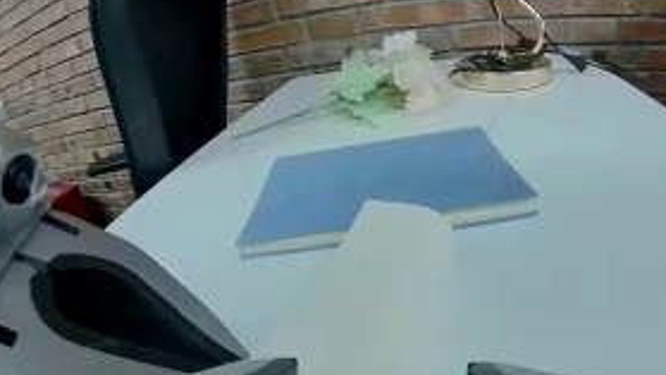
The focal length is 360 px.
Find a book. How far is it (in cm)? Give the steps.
Location: (452, 175)
Opposite edges: (253, 208), (513, 170)
Size in the image = sqrt((513 - 253)^2 + (208 - 170)^2) = 263 px
True size ≈ 20.9 cm
Depth = focal length * true size / size in the image = 360 * 20.9 / 263 = 28.6 cm
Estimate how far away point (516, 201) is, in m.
0.235
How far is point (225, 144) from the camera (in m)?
0.460
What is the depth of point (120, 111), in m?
0.329
